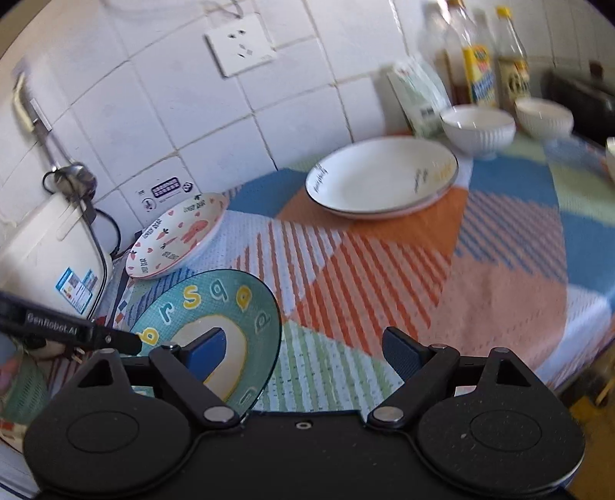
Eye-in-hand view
Along the viewing direction, how far away is the white socket at [239, 43]? Round it.
Answer: approximately 34 centimeters
From this vantage point, how far off is the point at [157, 171]? Round it.
Answer: approximately 46 centimeters
Which object has the greater depth, the point at [272, 63] or the point at [288, 354]?
Answer: the point at [272, 63]
From where the camera is, is the point at [270, 347] the more distant one compared to the point at [314, 42]?
Answer: no
